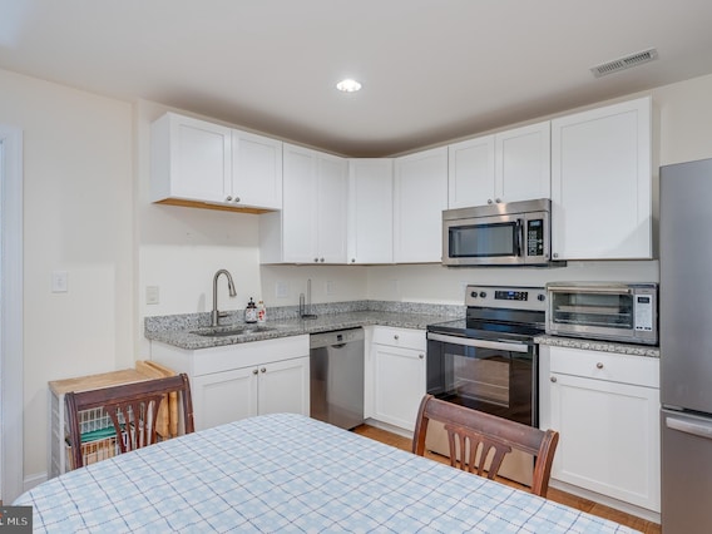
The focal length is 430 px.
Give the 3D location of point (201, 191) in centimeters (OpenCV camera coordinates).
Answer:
(-96, -47, 262)

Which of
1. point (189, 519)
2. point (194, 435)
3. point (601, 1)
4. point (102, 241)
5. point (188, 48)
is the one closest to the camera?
point (189, 519)

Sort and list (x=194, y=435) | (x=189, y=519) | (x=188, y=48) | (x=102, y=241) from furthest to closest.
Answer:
(x=102, y=241)
(x=188, y=48)
(x=194, y=435)
(x=189, y=519)

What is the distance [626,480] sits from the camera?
7.18ft

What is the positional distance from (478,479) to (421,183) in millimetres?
2599

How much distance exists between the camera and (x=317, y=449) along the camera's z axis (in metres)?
1.18

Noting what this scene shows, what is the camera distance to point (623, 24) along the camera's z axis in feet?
6.21

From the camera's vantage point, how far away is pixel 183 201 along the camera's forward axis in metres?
2.68

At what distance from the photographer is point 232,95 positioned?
2.61 meters

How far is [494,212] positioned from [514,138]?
503 millimetres

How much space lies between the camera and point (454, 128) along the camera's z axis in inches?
127

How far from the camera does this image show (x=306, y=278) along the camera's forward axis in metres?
3.65

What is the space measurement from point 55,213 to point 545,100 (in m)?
3.04

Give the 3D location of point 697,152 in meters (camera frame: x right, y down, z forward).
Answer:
(1.90, -0.64, 2.41)

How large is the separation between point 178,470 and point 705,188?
7.30 feet

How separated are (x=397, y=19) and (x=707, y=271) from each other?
1684 mm

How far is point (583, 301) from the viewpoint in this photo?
2.42 metres

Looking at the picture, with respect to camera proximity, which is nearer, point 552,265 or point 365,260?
point 552,265

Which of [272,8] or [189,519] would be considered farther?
[272,8]

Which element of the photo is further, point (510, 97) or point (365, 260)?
point (365, 260)

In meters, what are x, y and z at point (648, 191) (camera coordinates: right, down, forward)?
(1.59, -0.41, 2.34)

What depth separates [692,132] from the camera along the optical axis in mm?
2431

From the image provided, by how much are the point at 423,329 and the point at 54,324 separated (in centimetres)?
229
